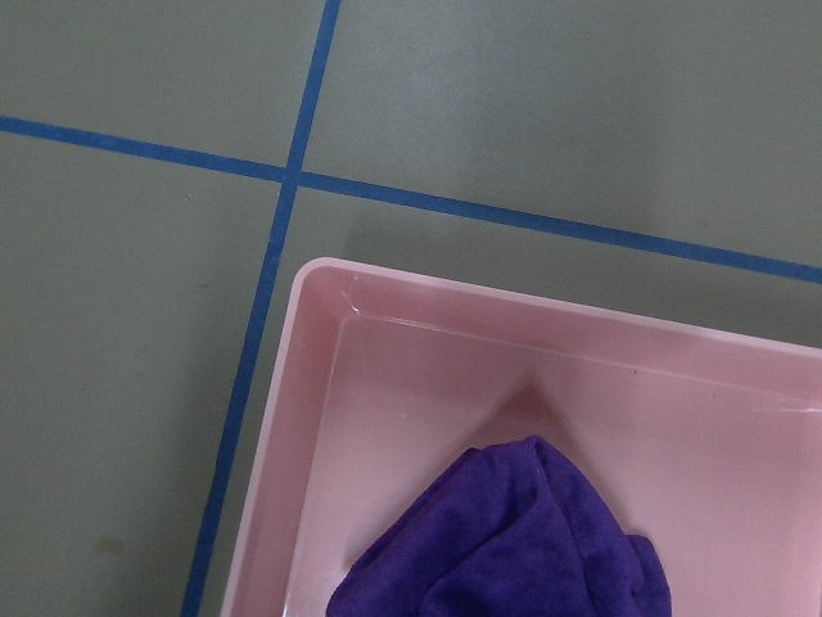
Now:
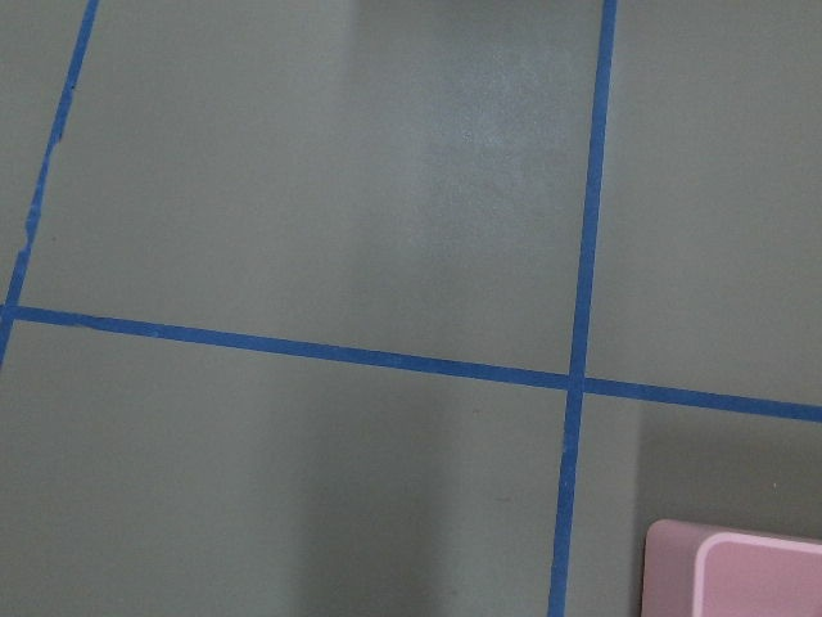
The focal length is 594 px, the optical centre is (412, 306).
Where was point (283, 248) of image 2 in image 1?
[6, 23]
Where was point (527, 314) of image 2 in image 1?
[251, 105]
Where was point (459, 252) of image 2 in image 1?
[190, 39]
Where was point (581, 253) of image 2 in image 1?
[315, 49]
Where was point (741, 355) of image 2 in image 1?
[460, 160]
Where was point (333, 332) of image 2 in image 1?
[47, 110]
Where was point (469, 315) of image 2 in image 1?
[191, 102]
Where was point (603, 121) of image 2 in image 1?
out of view
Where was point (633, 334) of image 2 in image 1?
[356, 133]
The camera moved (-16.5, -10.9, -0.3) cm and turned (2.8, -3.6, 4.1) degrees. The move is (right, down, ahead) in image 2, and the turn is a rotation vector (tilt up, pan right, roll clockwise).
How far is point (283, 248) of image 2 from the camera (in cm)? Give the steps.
Match in image 1: (6, 23)
Lens distortion: small
Corrected for the turn = (6, 23) rotated by (-2.8, 3.6, -4.1) degrees = (49, 95)
Disparity in x = 49 - 283 = -234 px
Pixels from centre = 49 - 412 = -363 px
Depth = (focal length × move right - pixels from centre × move ahead) / disparity = (594 × (-16.5) - (-363) × (-0.3)) / (-234) = (-9801 - 108.9) / (-234) = -9909.9 / (-234) = 42.4 cm
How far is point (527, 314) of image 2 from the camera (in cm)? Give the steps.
Match in image 1: (251, 105)
Lens distortion: small
Corrected for the turn = (251, 105) rotated by (-2.8, 3.6, -4.1) degrees = (280, 150)
Disparity in x = 280 - 527 = -247 px
Pixels from centre = 280 - 412 = -132 px
Depth = (focal length × move right - pixels from centre × move ahead) / disparity = (594 × (-16.5) - (-132) × (-0.3)) / (-247) = (-9801 - 39.6) / (-247) = -9840.6 / (-247) = 39.8 cm
